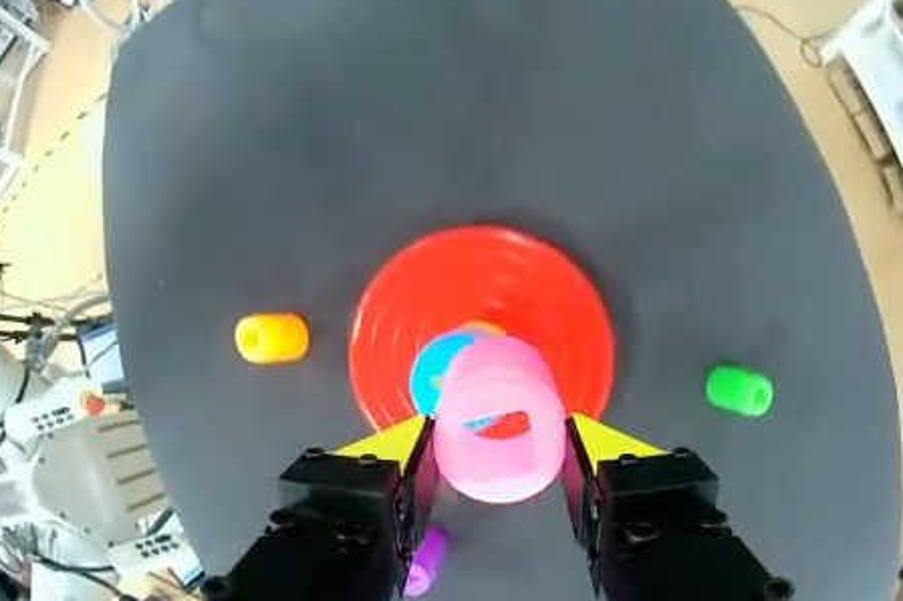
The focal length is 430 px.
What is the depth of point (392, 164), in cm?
29.6
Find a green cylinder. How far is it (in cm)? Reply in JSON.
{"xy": [732, 390], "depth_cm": 24.4}
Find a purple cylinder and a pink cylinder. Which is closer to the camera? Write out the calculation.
Purple cylinder: pixel (428, 557), depth ≈ 22.6 cm
Pink cylinder: pixel (523, 470), depth ≈ 9.6 cm
Comparison: 9.6 < 22.6
Closer: pink cylinder
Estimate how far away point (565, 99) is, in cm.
30.1
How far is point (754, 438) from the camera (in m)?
0.267
